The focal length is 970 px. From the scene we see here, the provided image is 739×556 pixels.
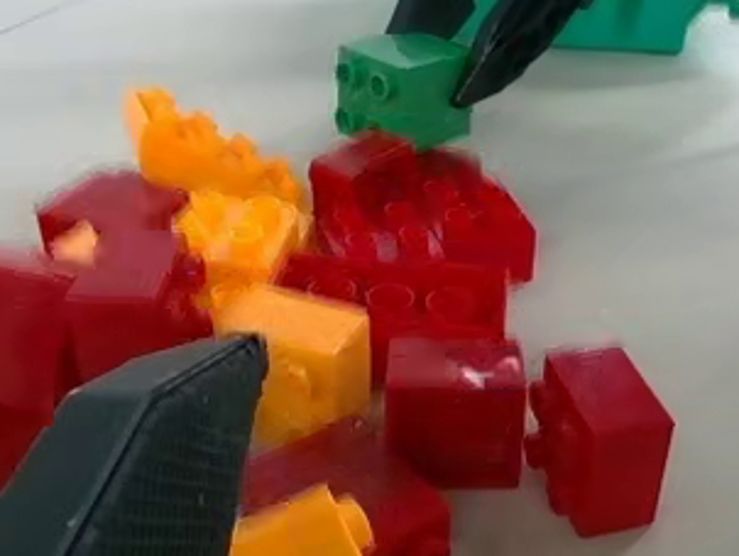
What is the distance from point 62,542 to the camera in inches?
2.55

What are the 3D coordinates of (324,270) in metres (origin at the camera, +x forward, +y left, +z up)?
(0.256, 0.011, 0.002)

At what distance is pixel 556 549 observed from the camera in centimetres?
19.7

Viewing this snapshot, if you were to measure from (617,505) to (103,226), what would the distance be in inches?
5.42

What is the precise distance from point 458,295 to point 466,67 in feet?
0.356

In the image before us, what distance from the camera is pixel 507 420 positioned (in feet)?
0.669

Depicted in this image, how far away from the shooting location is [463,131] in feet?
1.102

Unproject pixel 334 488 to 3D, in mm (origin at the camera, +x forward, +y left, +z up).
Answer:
(192, 7, -42)

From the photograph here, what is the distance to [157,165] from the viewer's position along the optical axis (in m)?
0.312

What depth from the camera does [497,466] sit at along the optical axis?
8.24 inches

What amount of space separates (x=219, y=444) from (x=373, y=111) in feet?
0.797

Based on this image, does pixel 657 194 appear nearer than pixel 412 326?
No

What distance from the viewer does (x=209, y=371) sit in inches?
3.53

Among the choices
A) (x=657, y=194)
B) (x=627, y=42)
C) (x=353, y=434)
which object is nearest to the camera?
(x=353, y=434)

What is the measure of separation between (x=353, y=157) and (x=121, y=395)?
0.745 ft

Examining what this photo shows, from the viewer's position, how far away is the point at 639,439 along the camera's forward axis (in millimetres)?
191

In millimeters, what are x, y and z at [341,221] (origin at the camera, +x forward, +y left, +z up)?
(284, 7, 16)

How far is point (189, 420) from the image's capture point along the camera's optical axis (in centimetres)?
8.3

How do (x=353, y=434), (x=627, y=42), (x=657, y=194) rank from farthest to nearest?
(x=627, y=42) > (x=657, y=194) > (x=353, y=434)

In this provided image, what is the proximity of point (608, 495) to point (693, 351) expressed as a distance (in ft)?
0.259

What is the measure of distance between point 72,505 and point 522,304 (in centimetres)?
22.4

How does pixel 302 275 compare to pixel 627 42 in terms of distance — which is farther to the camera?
pixel 627 42
